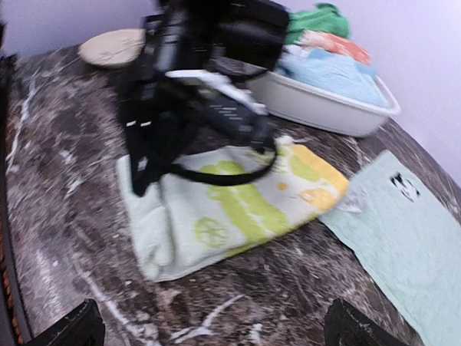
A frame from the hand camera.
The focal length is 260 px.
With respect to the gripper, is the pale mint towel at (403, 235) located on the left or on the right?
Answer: Easy: right.
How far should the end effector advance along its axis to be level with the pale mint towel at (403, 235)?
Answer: 159mm or so.
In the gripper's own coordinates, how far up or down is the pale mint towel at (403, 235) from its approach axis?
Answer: You'd move 91mm down.
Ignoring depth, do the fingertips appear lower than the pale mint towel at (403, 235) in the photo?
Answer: Yes.
